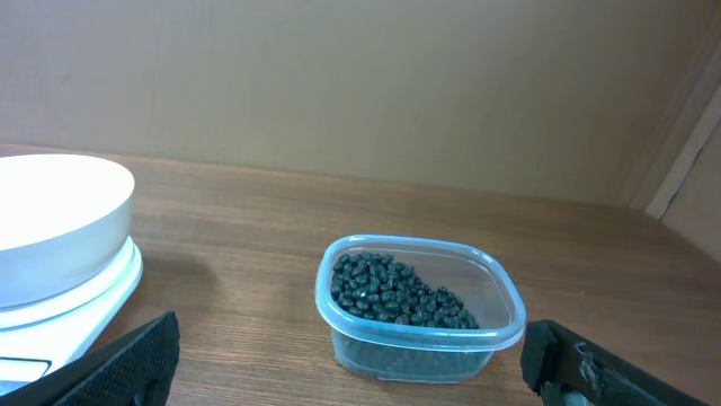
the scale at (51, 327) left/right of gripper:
Left
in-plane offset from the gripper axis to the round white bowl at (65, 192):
28.9 cm left, then 6.8 cm down
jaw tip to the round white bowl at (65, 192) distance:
39.1 cm
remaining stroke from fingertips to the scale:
13.3 cm
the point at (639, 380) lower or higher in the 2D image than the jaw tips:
Lower
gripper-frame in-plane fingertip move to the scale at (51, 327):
22.9 cm left, then 12.6 cm down
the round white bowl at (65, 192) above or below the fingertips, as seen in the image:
Above
